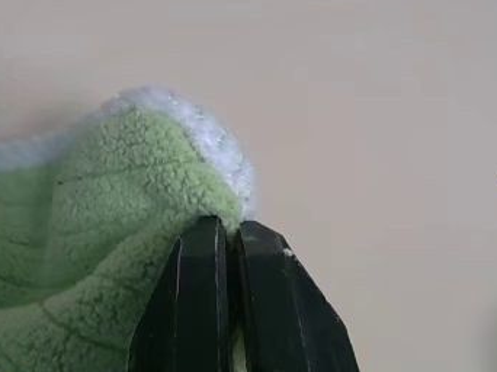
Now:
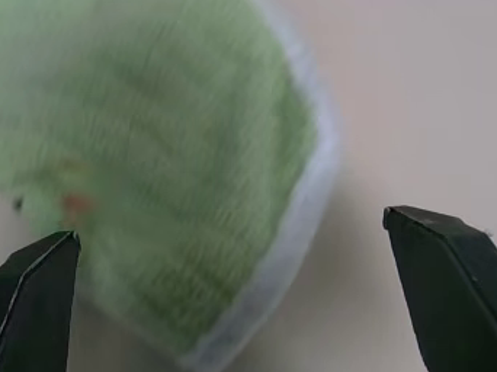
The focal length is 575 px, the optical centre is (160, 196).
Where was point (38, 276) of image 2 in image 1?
on the gripper
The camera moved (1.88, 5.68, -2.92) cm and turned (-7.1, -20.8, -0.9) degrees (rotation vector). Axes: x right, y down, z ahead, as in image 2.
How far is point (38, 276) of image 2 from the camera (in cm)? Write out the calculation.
In image 1: it moves with the camera, so can't triangulate
Depth ≈ 10.2 cm
